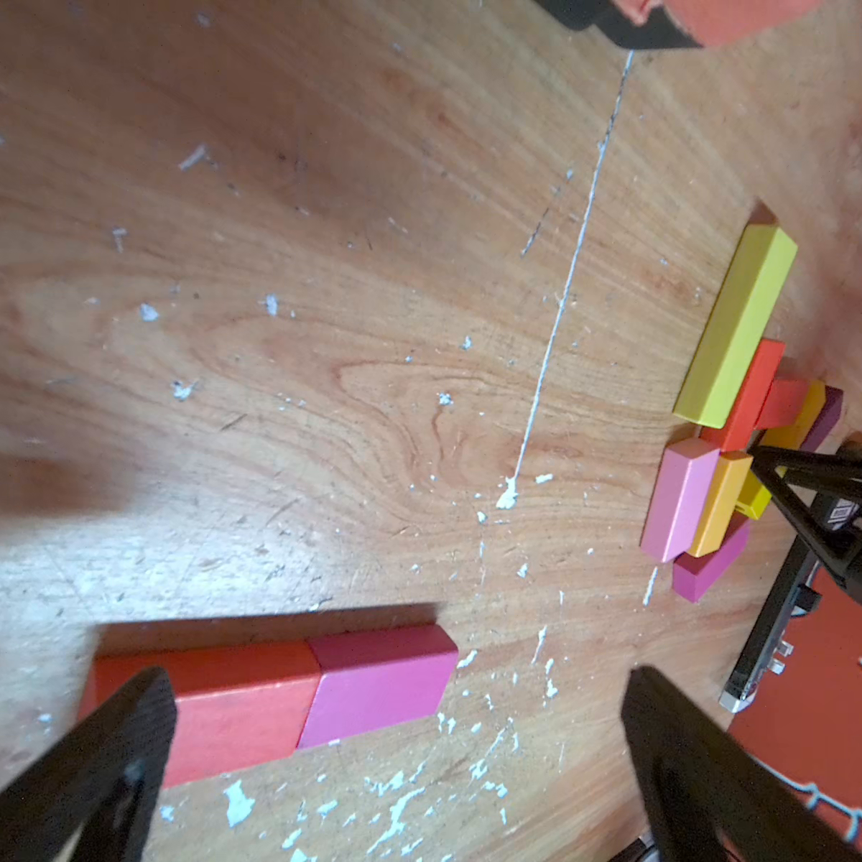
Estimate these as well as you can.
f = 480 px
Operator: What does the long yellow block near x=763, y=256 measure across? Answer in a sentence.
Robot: The breadth of the long yellow block near x=763, y=256 is about 0.028m.
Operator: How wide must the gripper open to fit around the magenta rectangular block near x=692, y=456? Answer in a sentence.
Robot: The span of the magenta rectangular block near x=692, y=456 from edge to edge is 0.028m.
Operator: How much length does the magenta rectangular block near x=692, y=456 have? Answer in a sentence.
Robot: Taking its longest dimension, the magenta rectangular block near x=692, y=456 measures about 0.066m.
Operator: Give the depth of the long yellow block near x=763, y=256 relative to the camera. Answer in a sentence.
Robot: The long yellow block near x=763, y=256 sits 0.219m from the camera.
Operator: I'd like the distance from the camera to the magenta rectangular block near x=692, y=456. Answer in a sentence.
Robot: The distance between the lens and the magenta rectangular block near x=692, y=456 is 0.244m.
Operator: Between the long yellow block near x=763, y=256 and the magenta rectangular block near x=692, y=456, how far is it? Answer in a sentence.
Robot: The 3D distance between the magenta rectangular block near x=692, y=456 and the long yellow block near x=763, y=256 comes to 0.092m.
